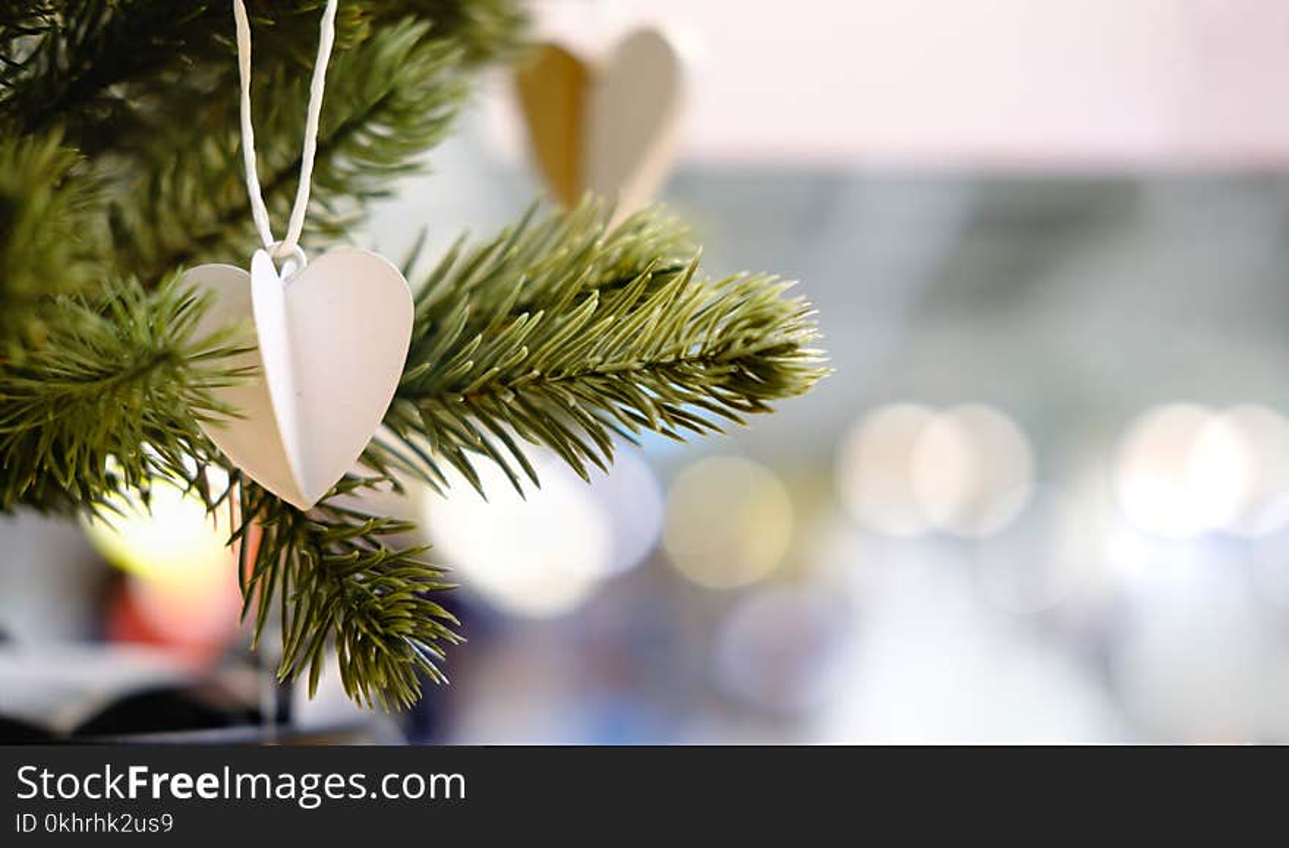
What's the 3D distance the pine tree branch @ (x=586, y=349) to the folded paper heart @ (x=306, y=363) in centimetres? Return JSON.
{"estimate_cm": 5.9}
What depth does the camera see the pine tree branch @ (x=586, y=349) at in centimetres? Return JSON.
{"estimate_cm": 34.9}
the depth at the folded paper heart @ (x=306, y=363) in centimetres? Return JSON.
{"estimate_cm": 35.8}
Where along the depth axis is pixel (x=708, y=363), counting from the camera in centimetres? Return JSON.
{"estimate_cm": 35.3}
